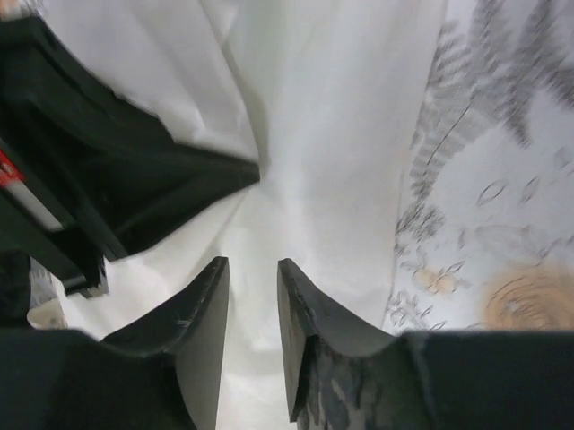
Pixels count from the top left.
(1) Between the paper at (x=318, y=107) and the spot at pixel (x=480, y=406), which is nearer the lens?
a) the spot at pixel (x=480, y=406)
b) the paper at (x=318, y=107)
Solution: a)
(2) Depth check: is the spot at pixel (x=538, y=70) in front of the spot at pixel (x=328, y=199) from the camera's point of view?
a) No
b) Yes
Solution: b)
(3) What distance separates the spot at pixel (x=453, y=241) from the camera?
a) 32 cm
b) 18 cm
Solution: b)
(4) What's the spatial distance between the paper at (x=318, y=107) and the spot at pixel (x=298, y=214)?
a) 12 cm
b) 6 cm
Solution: b)
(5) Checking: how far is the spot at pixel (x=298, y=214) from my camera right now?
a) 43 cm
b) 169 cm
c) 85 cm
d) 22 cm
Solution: d)
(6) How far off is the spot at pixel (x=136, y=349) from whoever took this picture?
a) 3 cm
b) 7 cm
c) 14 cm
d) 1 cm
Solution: b)
